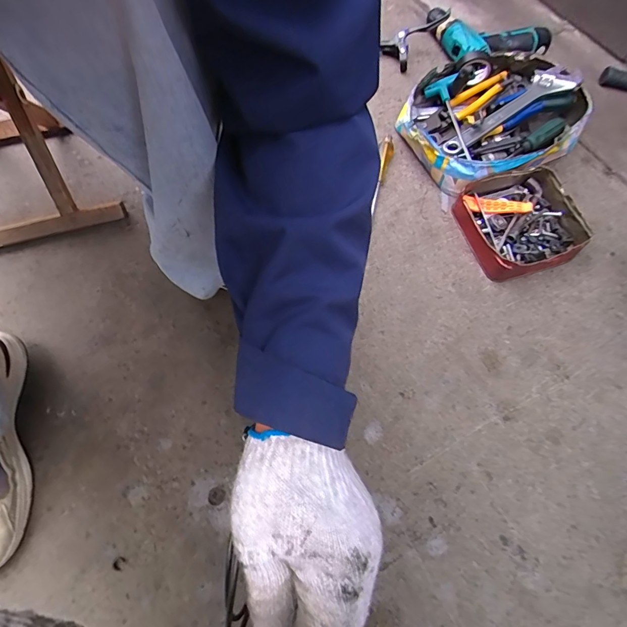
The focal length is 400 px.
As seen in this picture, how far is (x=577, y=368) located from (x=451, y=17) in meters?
0.719

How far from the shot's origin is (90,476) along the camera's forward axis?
0.495m

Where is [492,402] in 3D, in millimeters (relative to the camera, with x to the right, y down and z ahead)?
(242, 119, 538)

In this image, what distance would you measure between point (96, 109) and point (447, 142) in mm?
575

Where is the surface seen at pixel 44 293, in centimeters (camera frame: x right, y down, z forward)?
(-39.9, -3.0, 59.1)

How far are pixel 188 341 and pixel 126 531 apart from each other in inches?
9.53

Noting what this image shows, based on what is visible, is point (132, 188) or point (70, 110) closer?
point (70, 110)

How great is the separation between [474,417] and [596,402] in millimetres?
164

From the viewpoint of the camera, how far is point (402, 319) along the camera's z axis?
58.2cm

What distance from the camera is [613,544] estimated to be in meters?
0.471

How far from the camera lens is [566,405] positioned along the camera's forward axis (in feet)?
1.740

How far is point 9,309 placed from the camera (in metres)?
0.579

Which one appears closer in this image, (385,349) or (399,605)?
(399,605)

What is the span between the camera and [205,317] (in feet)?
1.903

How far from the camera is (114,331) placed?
56.5cm

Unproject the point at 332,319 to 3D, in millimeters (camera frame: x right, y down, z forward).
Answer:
(12, 4, 254)

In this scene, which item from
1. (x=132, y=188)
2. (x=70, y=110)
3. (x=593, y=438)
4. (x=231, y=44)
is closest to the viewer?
(x=231, y=44)

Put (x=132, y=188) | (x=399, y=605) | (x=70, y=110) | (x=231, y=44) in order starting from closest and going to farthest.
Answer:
1. (x=231, y=44)
2. (x=70, y=110)
3. (x=399, y=605)
4. (x=132, y=188)

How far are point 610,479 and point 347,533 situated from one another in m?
0.455

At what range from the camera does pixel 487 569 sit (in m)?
0.462

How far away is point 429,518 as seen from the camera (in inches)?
19.06

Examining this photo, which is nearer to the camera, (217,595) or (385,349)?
(217,595)

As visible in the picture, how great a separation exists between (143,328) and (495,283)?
20.75 inches
